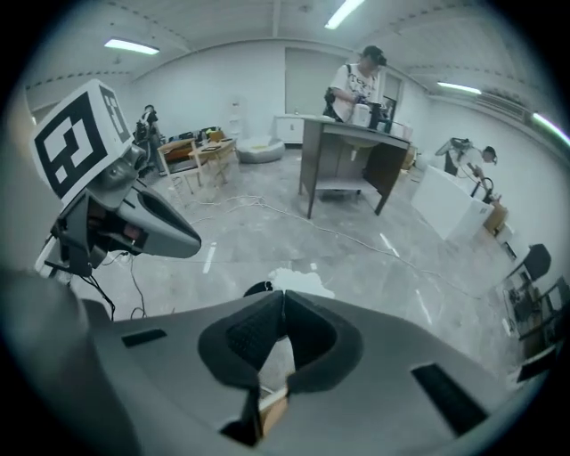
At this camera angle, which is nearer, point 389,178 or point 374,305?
point 374,305

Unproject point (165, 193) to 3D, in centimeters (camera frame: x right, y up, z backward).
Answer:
(-169.6, 45.3, -150.8)

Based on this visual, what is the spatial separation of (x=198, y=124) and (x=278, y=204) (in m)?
3.174

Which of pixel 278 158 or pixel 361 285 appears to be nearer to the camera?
pixel 361 285

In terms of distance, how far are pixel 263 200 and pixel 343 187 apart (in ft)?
2.532

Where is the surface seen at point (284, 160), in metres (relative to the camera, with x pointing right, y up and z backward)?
(0.001, 1.137, -2.214)

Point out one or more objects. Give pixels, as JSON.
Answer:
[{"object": "trash bin", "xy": [256, 288]}]

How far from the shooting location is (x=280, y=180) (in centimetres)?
164.2

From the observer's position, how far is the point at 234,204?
1272mm

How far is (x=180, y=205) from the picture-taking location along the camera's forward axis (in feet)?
4.206

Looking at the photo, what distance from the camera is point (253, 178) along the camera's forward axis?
1696 millimetres

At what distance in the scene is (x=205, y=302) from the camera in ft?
2.046

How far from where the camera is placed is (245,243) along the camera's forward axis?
36.61 inches

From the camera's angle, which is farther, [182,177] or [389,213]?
[182,177]

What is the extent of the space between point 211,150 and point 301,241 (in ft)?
4.611

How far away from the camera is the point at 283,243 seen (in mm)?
936

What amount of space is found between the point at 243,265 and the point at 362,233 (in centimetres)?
93.6

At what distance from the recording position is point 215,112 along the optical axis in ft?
7.555
